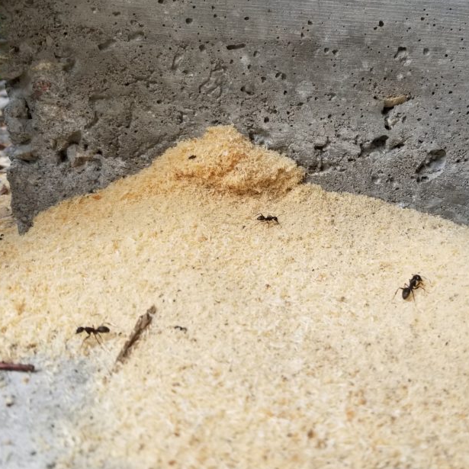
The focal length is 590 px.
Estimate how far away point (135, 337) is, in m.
0.19
